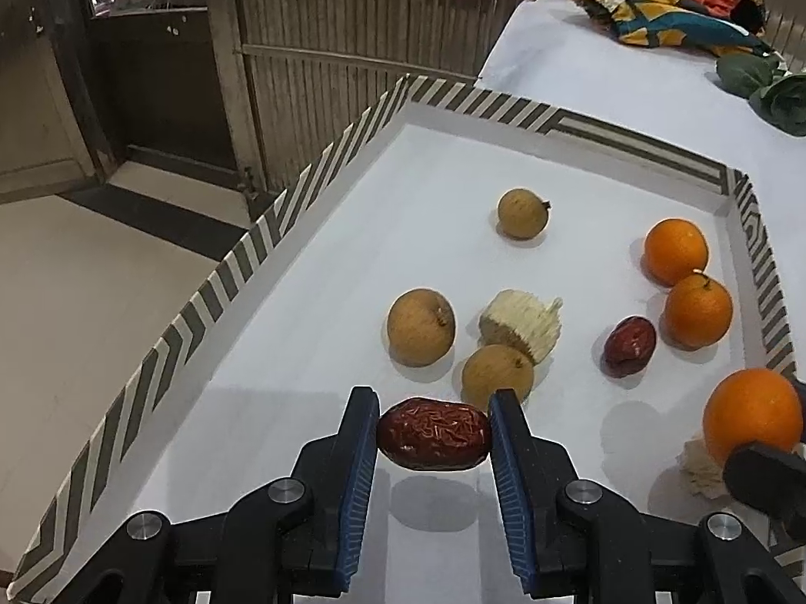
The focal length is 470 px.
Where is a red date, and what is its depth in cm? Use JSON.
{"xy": [421, 433], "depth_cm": 11.0}
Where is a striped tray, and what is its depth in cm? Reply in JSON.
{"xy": [221, 298], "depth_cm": 16.7}
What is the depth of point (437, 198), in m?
0.249
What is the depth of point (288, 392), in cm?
17.1
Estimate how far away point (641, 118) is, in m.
0.338
